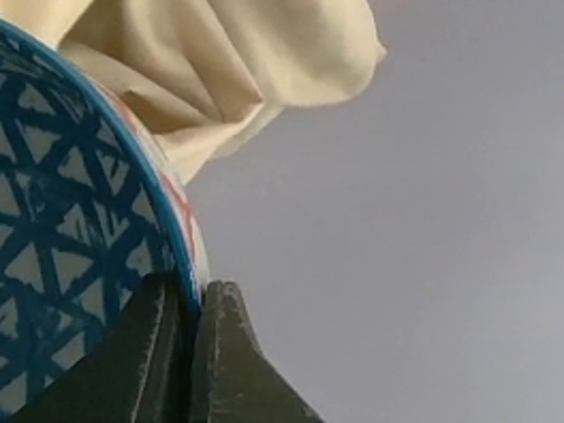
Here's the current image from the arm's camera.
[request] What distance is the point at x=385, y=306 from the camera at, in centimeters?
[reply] 50.0cm
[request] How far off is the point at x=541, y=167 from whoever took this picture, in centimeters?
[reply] 44.7cm
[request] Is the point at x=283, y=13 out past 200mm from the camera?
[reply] yep
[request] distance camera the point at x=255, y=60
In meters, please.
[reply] 0.350m
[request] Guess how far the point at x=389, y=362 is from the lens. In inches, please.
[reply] 20.4in
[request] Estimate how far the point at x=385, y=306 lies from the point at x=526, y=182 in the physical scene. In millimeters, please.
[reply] 111mm
